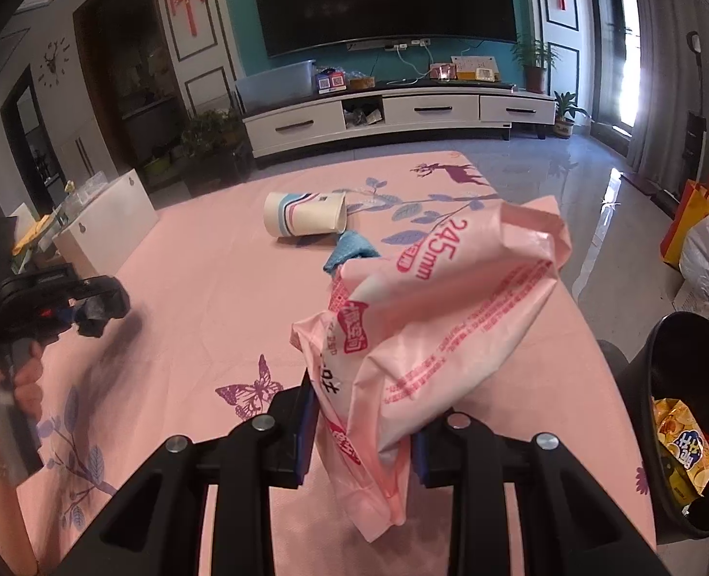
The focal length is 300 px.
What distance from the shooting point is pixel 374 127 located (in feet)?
5.557

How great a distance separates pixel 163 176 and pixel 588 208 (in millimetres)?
3506

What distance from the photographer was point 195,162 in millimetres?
1650

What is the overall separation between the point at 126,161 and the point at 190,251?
10.133 feet

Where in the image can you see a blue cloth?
(349, 254)

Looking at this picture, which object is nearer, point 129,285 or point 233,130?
point 129,285

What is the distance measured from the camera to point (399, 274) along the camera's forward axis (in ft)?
0.252

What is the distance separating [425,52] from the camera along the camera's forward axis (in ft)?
5.063

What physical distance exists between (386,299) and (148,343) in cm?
29.6

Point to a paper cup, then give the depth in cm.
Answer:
(306, 213), 29.4 cm

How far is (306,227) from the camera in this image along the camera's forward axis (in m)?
0.303

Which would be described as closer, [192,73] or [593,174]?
[593,174]

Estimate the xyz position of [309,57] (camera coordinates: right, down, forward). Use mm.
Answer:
(-323, -1578, 1579)

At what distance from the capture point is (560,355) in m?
0.182

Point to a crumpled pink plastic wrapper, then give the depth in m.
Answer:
(440, 325), 0.078 m

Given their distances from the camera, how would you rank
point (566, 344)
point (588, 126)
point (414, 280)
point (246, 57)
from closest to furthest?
point (414, 280) < point (566, 344) < point (246, 57) < point (588, 126)

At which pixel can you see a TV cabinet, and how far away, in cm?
(395,113), 163.6 cm

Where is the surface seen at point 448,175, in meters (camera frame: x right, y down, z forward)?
(0.138, -0.167, 0.405)

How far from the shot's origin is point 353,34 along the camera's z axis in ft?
4.728

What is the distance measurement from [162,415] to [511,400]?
0.270 metres

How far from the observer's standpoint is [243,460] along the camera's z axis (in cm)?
5.9
